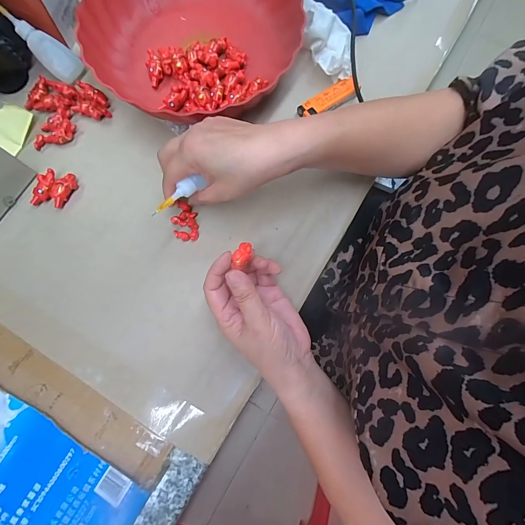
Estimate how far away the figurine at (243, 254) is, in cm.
25.1
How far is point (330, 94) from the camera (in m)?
0.344
